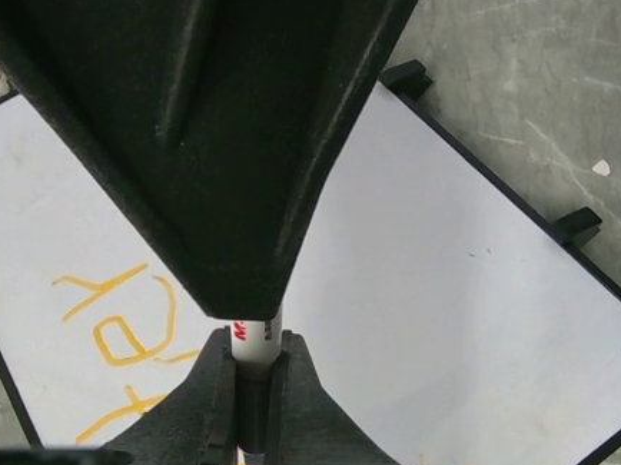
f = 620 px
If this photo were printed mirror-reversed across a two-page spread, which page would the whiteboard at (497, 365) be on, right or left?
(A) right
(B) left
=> B
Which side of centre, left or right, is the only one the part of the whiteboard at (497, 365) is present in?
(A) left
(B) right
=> B
